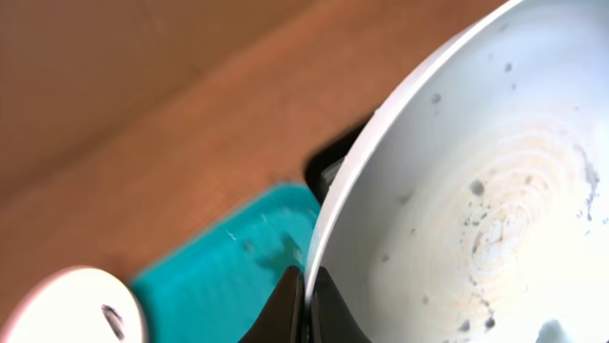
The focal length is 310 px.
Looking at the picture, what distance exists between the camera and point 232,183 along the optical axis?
0.391 meters

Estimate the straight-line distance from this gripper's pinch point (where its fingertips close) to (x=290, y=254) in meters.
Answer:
0.230

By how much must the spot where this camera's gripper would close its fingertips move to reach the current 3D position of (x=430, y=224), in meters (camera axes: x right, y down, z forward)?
(0.047, -0.015, 0.018)

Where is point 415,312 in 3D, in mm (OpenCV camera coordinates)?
(43, 55, 121)

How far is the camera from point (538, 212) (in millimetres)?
126

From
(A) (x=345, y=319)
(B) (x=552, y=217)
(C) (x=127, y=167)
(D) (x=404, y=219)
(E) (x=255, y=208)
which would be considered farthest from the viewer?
(C) (x=127, y=167)

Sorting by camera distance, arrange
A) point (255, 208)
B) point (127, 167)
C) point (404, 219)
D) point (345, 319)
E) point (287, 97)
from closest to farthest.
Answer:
point (345, 319)
point (404, 219)
point (255, 208)
point (287, 97)
point (127, 167)

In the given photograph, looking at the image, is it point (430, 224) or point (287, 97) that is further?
point (287, 97)

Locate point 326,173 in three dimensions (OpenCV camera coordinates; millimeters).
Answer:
(22, 2, 331)

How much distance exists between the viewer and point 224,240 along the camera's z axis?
354mm

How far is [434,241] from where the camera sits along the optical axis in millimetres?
116

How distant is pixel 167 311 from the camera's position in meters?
0.340

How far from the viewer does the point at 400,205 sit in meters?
0.106

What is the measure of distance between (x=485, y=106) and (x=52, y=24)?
1.606 ft

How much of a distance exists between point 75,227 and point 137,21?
1.020ft

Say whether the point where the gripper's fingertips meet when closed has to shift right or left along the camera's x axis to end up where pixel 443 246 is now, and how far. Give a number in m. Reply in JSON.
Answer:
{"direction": "right", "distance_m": 0.054}

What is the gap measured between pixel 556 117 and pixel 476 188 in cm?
3.9

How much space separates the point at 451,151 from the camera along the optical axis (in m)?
0.106

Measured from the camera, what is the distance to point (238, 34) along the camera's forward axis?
0.495 metres

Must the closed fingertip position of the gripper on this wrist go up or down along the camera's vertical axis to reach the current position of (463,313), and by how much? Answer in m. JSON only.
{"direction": "down", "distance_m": 0.025}

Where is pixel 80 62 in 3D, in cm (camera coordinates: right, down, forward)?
(-31.3, -15.2, 42.4)

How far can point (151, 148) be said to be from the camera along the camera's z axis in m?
0.477

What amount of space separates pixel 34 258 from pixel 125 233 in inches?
6.70

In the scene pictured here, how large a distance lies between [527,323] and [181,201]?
0.378 meters

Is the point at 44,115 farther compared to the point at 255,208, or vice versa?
the point at 44,115

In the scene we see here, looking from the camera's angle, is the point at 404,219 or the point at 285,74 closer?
the point at 404,219

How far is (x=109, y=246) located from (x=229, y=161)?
20.1cm
